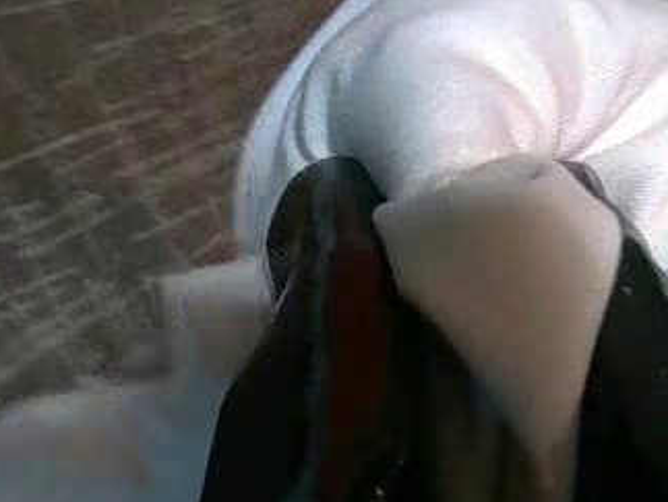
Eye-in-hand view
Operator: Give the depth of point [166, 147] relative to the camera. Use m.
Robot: about 0.235 m
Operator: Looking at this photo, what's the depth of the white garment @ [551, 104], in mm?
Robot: about 91 mm
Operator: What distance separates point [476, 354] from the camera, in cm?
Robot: about 6.3 cm
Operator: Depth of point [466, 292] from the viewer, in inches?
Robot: about 2.5 in
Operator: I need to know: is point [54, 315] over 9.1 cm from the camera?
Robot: yes
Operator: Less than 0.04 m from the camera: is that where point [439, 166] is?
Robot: no
